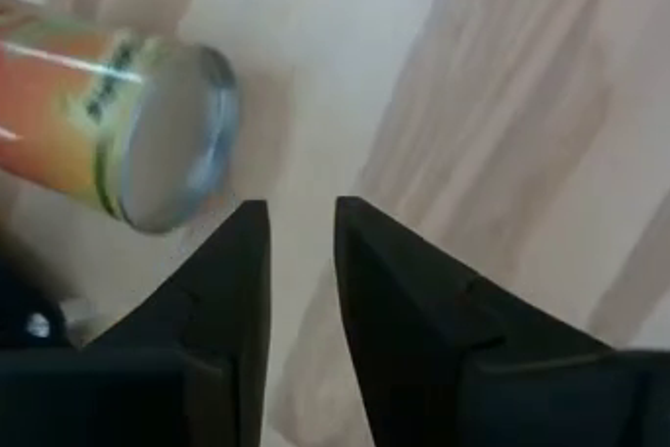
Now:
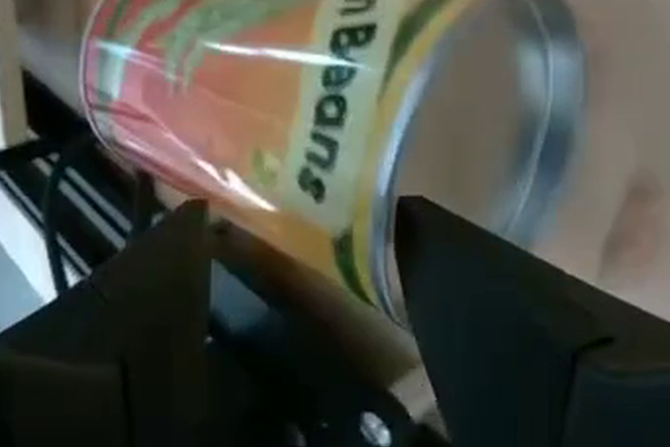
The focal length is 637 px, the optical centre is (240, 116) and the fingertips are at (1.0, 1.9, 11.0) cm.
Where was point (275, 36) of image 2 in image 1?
[74, 53]
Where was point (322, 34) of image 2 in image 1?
[106, 56]
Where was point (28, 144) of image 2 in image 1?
out of view
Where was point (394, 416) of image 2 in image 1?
[55, 317]
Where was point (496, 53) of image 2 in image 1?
[193, 87]
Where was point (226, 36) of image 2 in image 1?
[41, 47]
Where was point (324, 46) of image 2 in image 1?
[106, 62]
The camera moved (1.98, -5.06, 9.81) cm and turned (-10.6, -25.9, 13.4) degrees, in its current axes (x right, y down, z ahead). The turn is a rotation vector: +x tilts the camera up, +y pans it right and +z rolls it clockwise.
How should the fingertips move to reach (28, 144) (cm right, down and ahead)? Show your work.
Match in image 1: out of view, so can't triangulate
Depth ≈ 32.6 cm
Right of the camera = (x − centre x) × depth / focal length = (28 − 240) × 32.6 / 637 = -10.8 cm
Down from the camera = (y − centre y) × depth / focal length = (144 − 116) × 32.6 / 637 = 1.4 cm
Offset = (right, down, depth) − fingertips = (-10.8, 1.4, 32.6) − (1.0, 1.9, 11.0) = (-11.8, -0.5, 21.6) cm
Would the fingertips close on that exact spot? no
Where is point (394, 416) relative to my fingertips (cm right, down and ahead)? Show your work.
Match in image 1: (55, 317)
Lens distortion: small
Without the rotation = (55, 317) rotated by (10.6, 25.9, -13.4) degrees = (384, 193)
Parallax in y = 193 − 416 = -223 px
Pixels from centre = 193 − 116 = 77 px
Depth = (focal length × move down − pixels from centre × move ahead) / parallax = (637 × (-5.06) − 77 × 9.81) / (-223) = (-3223.22 − 755.37) / (-223) = -3978.59 / (-223) = 17.8 cm
Right of the camera = (x − centre x) × depth / focal length = (394 − 240) × 17.8 / 637 = 4.3 cm
Down from the camera = (y − centre y) × depth / focal length = (416 − 116) × 17.8 / 637 = 8.4 cm
Offset = (right, down, depth) − fingertips = (4.3, 8.4, 17.8) − (1.0, 1.9, 11.0) = (3.3, 6.5, 6.8) cm
Would the fingertips close on that exact spot? no
